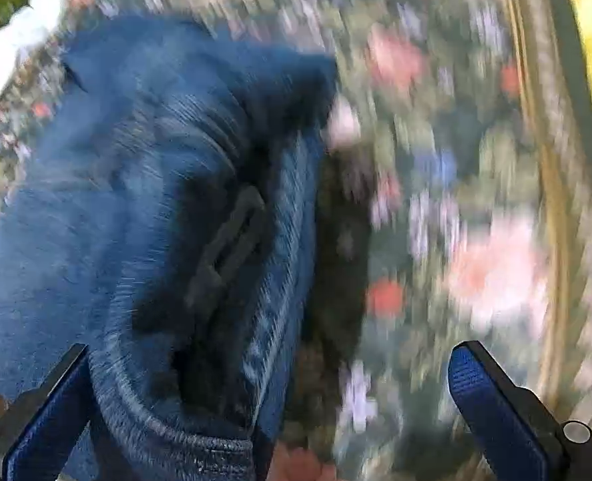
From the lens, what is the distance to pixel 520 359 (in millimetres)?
157

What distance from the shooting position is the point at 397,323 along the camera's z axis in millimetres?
189

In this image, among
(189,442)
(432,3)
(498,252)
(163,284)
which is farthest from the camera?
(432,3)

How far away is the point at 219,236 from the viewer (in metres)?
0.14

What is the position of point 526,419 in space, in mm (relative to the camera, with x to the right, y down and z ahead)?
(49, 38, 71)

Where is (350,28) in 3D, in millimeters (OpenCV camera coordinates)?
(43, -161, 282)

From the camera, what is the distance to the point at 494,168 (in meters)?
0.20

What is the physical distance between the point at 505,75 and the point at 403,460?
255 mm

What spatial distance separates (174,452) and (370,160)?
0.19 metres

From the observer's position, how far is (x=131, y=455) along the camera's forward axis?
0.314ft

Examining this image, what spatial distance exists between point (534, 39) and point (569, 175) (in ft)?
0.43

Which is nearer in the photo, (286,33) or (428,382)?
(428,382)

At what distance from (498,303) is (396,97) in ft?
0.48

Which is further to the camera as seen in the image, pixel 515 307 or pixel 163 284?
pixel 515 307

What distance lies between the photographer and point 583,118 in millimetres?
225

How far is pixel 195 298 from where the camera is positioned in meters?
0.13

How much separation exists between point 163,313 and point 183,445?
1.60 inches

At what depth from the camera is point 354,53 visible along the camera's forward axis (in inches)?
10.74

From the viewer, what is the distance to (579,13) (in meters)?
0.25

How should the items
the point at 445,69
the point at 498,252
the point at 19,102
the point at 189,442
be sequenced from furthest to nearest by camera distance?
1. the point at 19,102
2. the point at 445,69
3. the point at 498,252
4. the point at 189,442

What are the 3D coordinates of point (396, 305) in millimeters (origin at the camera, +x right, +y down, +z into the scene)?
(49, 32, 194)

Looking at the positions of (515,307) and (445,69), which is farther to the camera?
(445,69)

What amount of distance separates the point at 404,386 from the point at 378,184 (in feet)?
0.37
